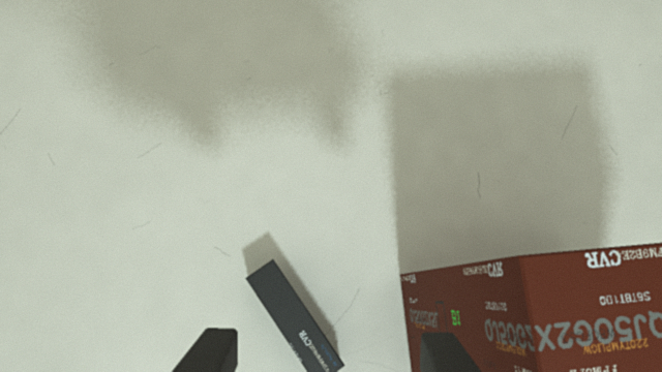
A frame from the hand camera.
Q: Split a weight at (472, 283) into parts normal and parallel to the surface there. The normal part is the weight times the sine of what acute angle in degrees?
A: 0 degrees
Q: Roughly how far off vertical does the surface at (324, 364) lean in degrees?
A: 90 degrees
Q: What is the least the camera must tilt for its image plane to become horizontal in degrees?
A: 14 degrees
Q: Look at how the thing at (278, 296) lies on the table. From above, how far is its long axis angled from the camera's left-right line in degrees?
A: 55 degrees
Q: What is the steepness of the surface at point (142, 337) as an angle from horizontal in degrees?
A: 0 degrees
